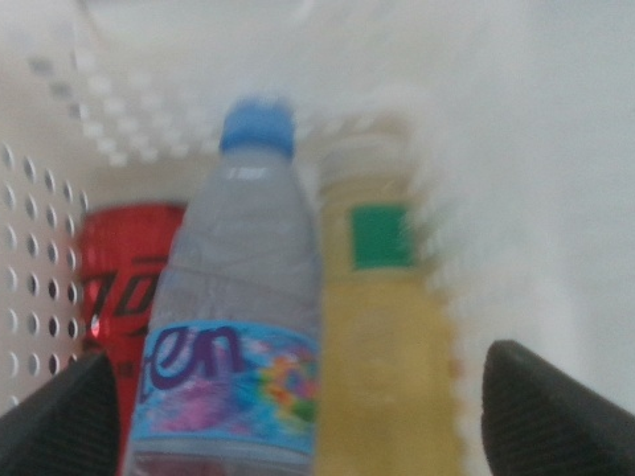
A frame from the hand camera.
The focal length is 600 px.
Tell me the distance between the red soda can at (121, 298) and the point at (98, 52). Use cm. 11.2 centimetres.
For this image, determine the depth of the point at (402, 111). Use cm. 28.5 centimetres.
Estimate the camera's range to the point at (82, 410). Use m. 0.097 metres.
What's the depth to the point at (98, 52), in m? 0.223 metres.
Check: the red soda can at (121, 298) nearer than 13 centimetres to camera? No.
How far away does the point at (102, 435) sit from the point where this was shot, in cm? 10.6 centimetres.
